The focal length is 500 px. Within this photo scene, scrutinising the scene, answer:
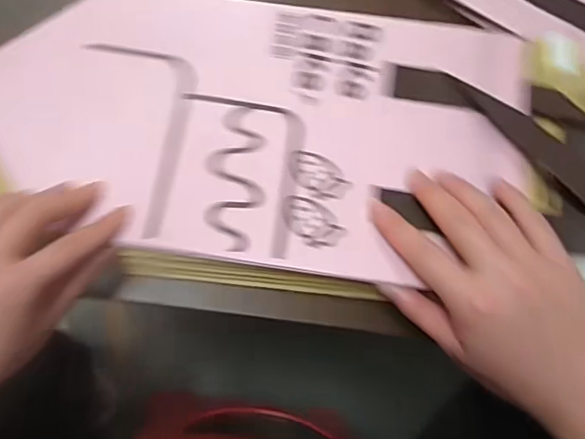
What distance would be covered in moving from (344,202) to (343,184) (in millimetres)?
14

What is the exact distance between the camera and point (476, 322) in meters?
0.302

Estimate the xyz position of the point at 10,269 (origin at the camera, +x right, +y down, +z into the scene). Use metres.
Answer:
(-0.167, 0.030, 0.281)

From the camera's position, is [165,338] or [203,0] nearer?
[203,0]

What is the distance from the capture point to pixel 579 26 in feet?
1.565

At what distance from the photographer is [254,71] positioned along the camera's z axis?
14.86 inches

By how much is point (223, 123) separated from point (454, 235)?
17.7 centimetres

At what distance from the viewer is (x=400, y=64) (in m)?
0.393

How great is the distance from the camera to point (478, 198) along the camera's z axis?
34.2 cm

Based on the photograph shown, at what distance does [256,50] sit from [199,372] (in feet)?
2.272

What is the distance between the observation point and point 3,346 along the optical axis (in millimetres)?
284

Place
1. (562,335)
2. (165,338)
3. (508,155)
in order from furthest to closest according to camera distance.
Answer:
(165,338), (508,155), (562,335)

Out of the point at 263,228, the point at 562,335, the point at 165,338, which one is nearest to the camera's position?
the point at 562,335

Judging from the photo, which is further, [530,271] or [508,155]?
[508,155]

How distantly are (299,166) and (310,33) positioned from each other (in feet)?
0.360

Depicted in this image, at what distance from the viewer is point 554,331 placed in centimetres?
29.8

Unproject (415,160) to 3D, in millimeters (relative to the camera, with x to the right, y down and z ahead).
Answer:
(87, -43, 372)

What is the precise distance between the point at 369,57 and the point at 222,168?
5.72 inches

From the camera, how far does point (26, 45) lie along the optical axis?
14.20 inches

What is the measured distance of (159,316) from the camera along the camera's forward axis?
93.1cm

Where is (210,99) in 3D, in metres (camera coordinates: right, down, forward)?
(-0.062, -0.091, 0.371)

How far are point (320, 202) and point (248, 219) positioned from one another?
2.07 inches
